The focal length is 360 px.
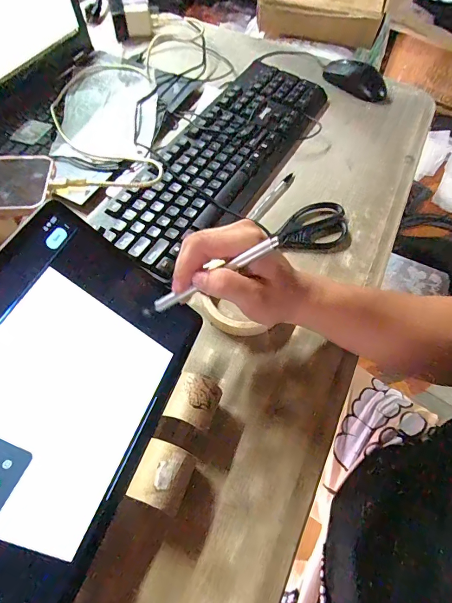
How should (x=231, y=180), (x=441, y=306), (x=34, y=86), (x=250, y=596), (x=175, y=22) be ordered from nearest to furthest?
(x=250, y=596) < (x=441, y=306) < (x=231, y=180) < (x=34, y=86) < (x=175, y=22)

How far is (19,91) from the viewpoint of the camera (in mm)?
544

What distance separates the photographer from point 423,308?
1.113 feet

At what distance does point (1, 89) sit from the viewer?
0.525 metres

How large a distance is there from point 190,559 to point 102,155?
1.566ft

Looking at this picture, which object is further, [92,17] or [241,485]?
[92,17]

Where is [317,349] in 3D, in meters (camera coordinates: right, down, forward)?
(0.091, 0.048, 0.356)

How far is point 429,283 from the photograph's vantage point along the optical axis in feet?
4.176

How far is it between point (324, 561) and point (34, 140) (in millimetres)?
676

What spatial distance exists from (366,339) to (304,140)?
1.105ft

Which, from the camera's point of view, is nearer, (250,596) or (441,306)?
(250,596)

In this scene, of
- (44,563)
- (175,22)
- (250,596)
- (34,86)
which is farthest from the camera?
(175,22)

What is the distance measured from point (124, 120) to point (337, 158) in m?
0.320

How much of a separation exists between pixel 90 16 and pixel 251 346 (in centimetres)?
75.7

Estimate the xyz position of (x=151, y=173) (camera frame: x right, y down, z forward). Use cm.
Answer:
(-9.6, -16.6, 46.4)

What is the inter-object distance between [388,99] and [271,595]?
0.700 m

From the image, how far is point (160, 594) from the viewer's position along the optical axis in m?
0.251

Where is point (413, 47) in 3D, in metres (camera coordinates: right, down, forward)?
(0.928, -1.254, 1.765)

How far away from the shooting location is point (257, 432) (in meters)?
0.322

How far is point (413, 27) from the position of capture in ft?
5.590

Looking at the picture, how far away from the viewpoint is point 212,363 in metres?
0.355

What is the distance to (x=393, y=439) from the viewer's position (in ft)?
1.559

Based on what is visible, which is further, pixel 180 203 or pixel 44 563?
pixel 180 203
